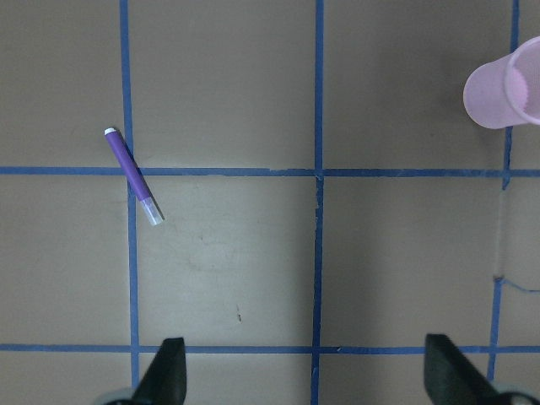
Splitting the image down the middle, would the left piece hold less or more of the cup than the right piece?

Less.

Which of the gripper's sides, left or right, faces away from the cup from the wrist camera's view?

Left.

